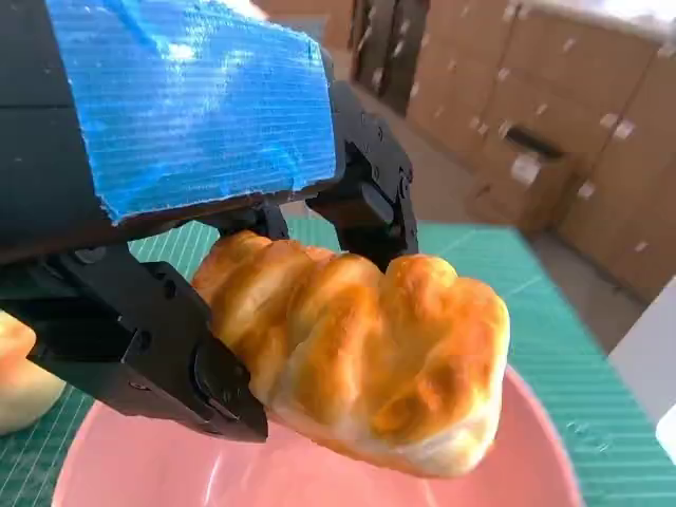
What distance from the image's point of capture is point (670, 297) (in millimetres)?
801

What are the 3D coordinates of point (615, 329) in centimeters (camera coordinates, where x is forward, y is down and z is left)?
(135.0, 24.0, -91.7)

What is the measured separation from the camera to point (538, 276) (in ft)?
1.417

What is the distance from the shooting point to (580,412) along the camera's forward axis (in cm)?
30.3

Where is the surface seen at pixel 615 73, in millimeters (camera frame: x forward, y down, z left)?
(1479, -660, -1006)

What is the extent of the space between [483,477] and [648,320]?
0.846 metres

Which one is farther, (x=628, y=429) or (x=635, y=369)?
(x=635, y=369)

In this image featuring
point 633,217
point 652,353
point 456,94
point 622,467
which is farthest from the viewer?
point 456,94

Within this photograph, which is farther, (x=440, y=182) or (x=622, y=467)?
(x=440, y=182)

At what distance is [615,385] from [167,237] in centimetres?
42.0

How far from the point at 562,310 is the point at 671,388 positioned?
2.102 feet

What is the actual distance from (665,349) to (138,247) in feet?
3.147

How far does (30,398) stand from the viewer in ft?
0.760

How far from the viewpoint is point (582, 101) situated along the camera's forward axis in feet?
5.228

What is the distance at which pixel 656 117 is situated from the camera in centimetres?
138.6

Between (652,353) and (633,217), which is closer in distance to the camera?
(652,353)

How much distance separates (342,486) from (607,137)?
5.713ft

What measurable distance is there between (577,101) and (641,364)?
116.6cm

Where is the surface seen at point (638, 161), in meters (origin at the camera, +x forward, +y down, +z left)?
(1.453, -0.338, -1.070)

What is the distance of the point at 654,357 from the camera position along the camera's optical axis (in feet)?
2.742

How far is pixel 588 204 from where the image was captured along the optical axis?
5.367ft

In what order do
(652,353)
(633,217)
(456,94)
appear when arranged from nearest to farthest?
(652,353)
(633,217)
(456,94)

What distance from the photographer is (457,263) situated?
0.432 meters
